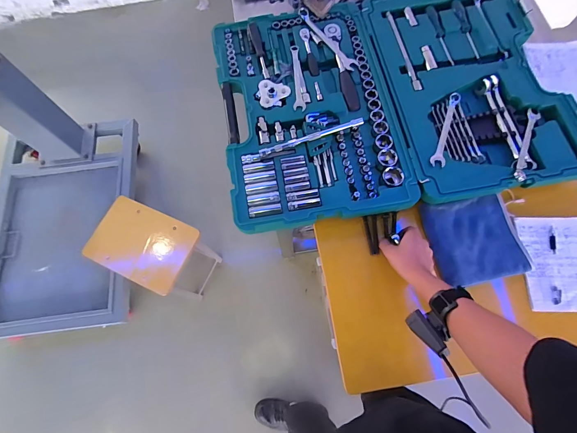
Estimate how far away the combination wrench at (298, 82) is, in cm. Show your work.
Edges: (297, 46), (300, 107)
Real span parallel to the image plane ~ 14.0 cm
Apparent span = sqrt((300 - 297)**2 + (107 - 46)**2) = 61 px
Focal length ~ 310 px
Depth = focal length * real span / apparent span = 310 * 14.0 / 61 = 71.1 cm
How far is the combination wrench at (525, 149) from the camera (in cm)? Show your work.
Edges: (534, 112), (519, 182)
Real span parallel to the image plane ~ 14.7 cm
Apparent span = sqrt((534 - 519)**2 + (182 - 112)**2) = 72 px
Depth = focal length * real span / apparent span = 310 * 14.7 / 72 = 63.3 cm
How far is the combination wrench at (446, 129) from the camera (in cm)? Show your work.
Edges: (452, 93), (434, 165)
Real span parallel to the image plane ~ 15.9 cm
Apparent span = sqrt((452 - 434)**2 + (165 - 93)**2) = 74 px
Depth = focal length * real span / apparent span = 310 * 15.9 / 74 = 66.6 cm
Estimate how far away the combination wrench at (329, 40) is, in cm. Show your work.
Edges: (298, 12), (353, 69)
Real span parallel to the image plane ~ 19.1 cm
Apparent span = sqrt((353 - 298)**2 + (69 - 12)**2) = 79 px
Depth = focal length * real span / apparent span = 310 * 19.1 / 79 = 74.9 cm
